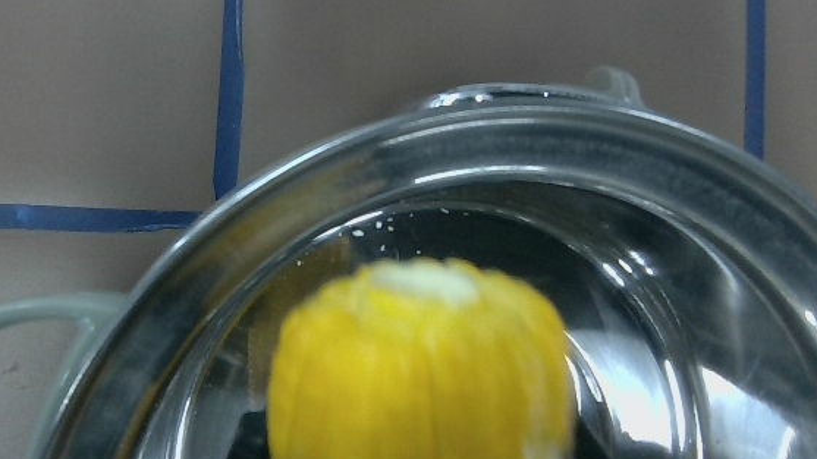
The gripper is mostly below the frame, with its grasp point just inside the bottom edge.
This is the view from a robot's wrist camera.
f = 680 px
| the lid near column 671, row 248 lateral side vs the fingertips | Right |
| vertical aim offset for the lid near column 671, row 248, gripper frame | Up 3.8 cm |
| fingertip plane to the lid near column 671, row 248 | 4.8 cm |
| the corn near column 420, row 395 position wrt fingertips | Right 0.1 cm, up 2.2 cm and back 2.3 cm |
